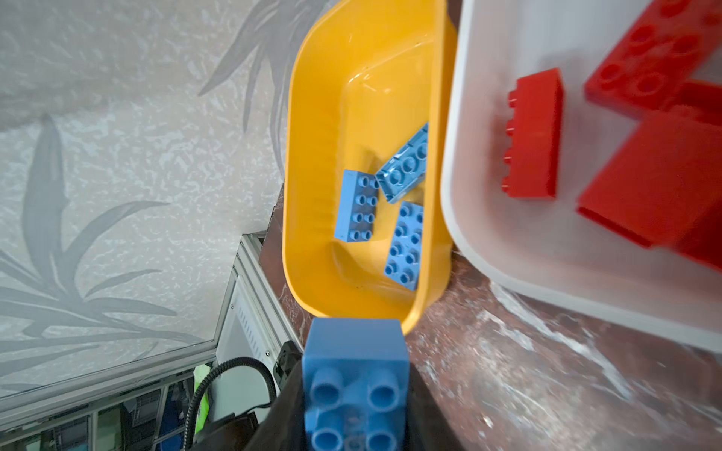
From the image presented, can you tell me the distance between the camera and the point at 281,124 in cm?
42.0

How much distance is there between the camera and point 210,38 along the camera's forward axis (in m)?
0.313

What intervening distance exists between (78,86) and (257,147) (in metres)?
0.203

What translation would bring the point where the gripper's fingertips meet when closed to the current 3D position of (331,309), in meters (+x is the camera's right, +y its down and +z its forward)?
(-0.017, 0.018, 0.130)

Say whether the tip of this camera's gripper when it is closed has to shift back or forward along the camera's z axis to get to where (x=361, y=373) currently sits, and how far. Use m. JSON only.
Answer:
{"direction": "back", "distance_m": 0.019}

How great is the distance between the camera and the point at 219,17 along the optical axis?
0.307 metres

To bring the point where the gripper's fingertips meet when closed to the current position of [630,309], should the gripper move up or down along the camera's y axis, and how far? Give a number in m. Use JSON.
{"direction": "up", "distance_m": 0.022}

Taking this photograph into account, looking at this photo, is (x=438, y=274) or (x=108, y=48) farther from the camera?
(x=108, y=48)

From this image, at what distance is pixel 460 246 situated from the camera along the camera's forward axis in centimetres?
13.6

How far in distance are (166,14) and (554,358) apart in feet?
1.517

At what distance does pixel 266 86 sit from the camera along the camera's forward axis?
0.377 m

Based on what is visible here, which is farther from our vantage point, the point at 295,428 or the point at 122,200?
the point at 122,200

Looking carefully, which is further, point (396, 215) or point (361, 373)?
point (396, 215)

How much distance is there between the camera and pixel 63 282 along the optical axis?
1.184 ft

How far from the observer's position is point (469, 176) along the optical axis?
150mm

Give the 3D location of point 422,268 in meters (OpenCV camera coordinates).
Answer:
(0.042, 0.023, 0.151)

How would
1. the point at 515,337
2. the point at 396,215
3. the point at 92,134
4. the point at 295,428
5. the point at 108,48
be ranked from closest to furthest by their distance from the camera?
the point at 295,428 < the point at 515,337 < the point at 396,215 < the point at 108,48 < the point at 92,134

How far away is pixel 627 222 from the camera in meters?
0.100

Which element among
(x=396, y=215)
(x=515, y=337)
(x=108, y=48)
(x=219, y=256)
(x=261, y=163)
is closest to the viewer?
(x=515, y=337)

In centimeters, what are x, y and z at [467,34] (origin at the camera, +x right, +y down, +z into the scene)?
(6.1, -9.5, 13.4)

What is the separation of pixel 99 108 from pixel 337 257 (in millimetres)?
315

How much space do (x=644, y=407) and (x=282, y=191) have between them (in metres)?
0.392

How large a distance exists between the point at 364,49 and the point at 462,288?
0.223 meters

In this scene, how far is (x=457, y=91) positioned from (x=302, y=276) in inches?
7.96

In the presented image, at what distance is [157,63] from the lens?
0.979 ft

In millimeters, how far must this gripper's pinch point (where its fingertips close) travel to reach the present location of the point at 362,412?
18

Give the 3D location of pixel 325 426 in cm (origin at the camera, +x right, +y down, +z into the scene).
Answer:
(-0.8, 5.6, 7.6)
